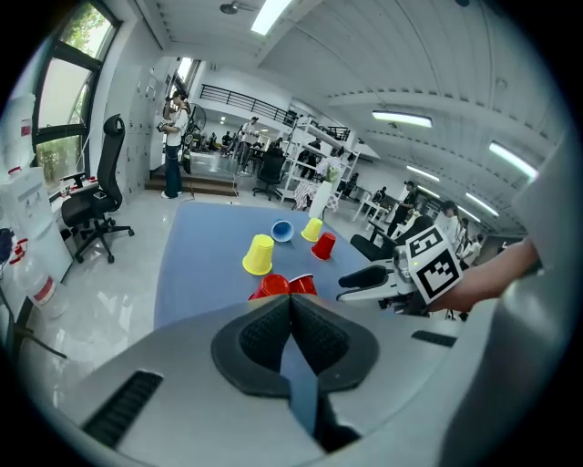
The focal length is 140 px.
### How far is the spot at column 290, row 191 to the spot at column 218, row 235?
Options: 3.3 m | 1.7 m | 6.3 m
3.3 m

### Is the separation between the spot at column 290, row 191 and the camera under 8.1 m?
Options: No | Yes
Yes

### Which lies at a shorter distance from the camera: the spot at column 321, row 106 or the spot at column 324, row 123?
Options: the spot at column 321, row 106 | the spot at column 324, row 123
the spot at column 321, row 106

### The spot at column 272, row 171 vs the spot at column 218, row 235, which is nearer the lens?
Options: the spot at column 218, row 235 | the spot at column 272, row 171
the spot at column 218, row 235

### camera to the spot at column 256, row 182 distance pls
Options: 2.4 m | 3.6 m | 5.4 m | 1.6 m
3.6 m

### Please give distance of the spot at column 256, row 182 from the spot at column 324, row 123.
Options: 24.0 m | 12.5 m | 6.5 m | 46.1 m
6.5 m

